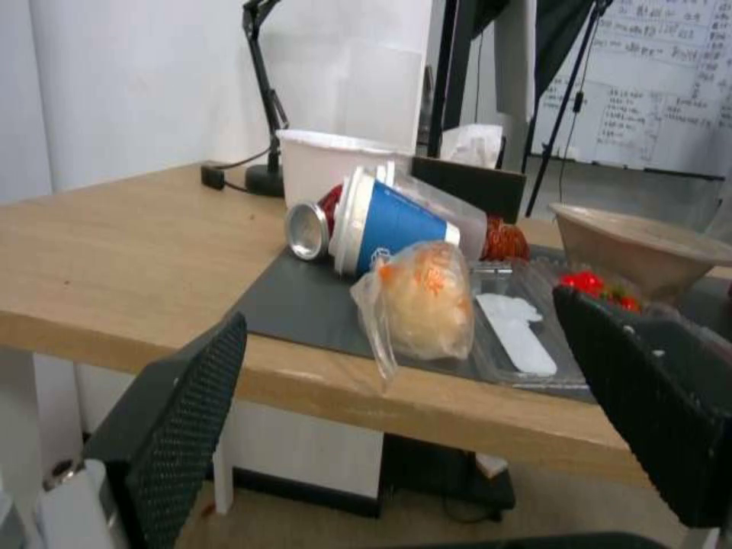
Compute the depth of the bread roll @ x=419, y=306 in camera coordinates. Roughly is fine. ~0.27 meters.
Compute the depth of the blue cup @ x=390, y=223 in camera coordinates. Roughly is fine. ~0.35 meters.
Compute the depth of the point at x=674, y=407 in camera coordinates. Roughly is fine. ~0.07 meters.
